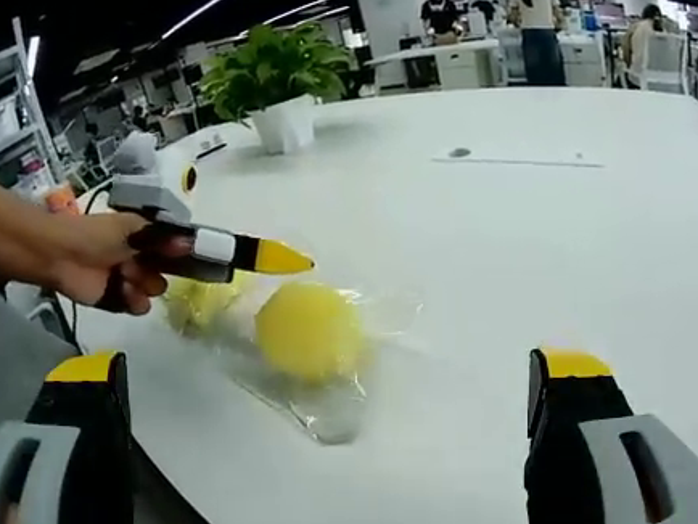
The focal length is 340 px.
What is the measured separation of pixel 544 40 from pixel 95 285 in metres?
2.877

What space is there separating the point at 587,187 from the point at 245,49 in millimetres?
721

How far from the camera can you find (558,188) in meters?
0.380

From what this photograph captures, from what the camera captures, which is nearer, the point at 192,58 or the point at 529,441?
the point at 529,441

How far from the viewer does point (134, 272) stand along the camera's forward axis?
0.251 meters

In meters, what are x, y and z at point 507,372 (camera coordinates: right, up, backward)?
(0.115, -0.084, -0.220)

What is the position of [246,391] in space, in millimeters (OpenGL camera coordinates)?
(-83, -111, -261)

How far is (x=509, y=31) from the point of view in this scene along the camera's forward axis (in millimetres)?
2276

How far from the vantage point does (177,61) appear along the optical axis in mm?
4924

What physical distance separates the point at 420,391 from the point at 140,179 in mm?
270

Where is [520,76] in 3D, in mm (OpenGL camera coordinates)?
(1591, 1597, -2438)

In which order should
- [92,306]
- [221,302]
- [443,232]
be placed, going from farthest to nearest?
1. [443,232]
2. [221,302]
3. [92,306]

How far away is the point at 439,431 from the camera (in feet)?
0.656

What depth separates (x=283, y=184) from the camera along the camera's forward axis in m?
0.625

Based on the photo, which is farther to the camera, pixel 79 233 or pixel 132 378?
pixel 132 378

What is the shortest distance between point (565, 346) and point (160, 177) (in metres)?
0.345

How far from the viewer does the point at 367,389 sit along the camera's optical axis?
0.796 ft

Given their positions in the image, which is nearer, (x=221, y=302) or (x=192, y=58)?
(x=221, y=302)

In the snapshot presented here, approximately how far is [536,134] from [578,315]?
0.443 m

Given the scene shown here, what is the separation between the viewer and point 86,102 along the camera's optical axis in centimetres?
417.3

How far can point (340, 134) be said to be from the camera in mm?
816

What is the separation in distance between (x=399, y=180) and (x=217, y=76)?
52.0 cm

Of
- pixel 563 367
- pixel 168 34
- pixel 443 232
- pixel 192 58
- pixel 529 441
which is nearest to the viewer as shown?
pixel 563 367
